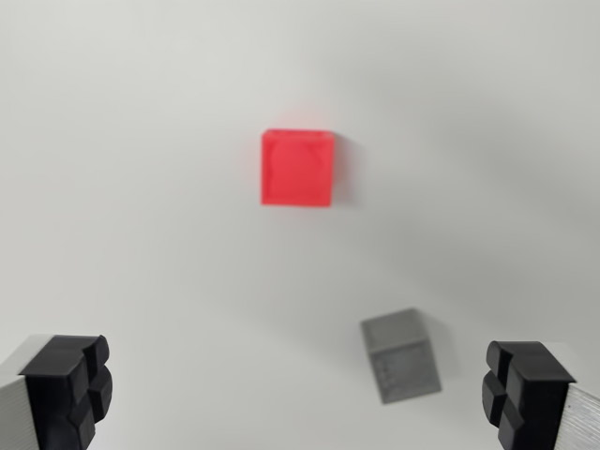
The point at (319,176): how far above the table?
5.1 cm
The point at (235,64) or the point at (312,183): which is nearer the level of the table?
the point at (235,64)
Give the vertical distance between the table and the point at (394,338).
4.1 cm
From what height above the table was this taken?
40.7 cm
